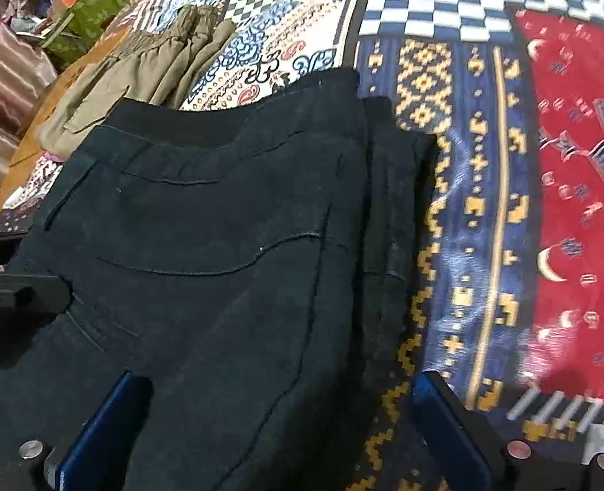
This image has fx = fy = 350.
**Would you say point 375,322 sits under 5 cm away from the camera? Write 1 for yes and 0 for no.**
0

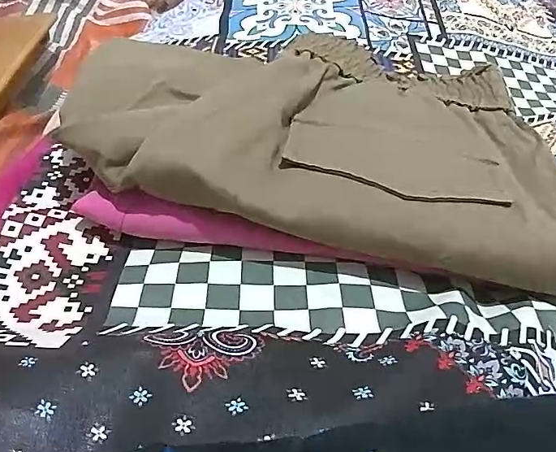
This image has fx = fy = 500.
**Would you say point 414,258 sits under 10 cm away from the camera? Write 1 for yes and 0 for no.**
0

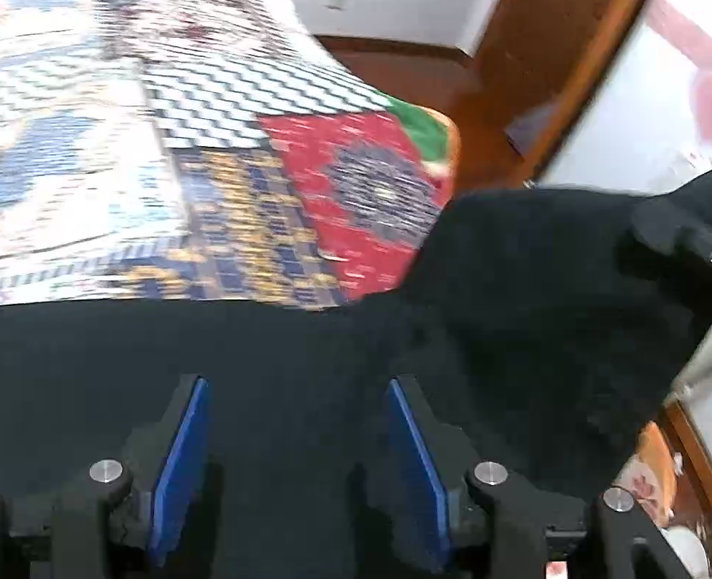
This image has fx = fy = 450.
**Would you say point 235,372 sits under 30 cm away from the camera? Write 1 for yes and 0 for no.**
1

